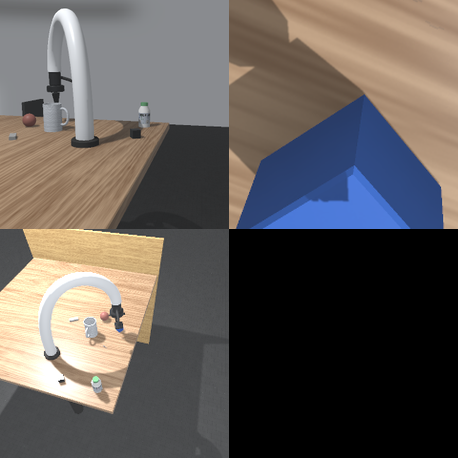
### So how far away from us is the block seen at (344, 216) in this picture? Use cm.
13.5 centimetres

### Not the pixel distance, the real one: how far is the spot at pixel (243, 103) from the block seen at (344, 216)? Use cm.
4.3 centimetres

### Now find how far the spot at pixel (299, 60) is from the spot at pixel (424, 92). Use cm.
3.0 centimetres

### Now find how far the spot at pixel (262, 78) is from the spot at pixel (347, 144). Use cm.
3.1 centimetres

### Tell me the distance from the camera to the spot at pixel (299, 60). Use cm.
15.5 centimetres

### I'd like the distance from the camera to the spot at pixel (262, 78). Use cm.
15.9 centimetres

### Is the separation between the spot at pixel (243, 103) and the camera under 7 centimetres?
no

